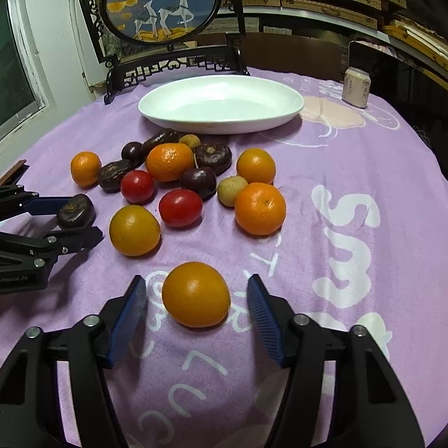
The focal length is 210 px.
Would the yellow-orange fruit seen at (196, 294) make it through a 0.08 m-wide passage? Yes
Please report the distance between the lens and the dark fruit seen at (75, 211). About 16.8 cm from the camera.
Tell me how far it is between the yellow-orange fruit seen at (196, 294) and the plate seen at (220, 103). Just about 32.4 cm.
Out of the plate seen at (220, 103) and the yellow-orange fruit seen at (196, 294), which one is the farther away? The plate is further away.
